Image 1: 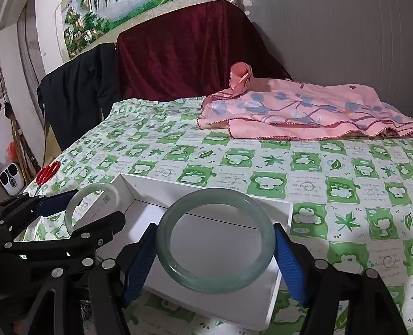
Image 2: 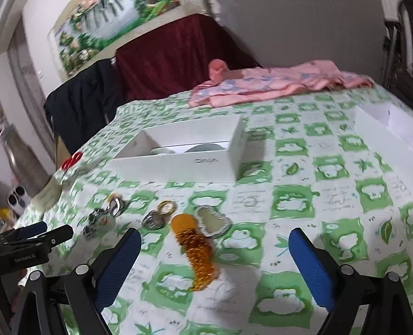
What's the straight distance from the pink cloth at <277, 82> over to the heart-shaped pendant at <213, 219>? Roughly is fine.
40 centimeters
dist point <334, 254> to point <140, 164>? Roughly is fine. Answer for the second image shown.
24 centimeters
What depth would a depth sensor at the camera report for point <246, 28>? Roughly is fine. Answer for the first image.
45 centimeters
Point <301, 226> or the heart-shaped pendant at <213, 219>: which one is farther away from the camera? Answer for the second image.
the heart-shaped pendant at <213, 219>
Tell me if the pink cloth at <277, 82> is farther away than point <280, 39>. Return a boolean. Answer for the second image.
false
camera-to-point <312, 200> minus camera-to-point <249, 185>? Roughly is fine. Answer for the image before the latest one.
-4 centimeters
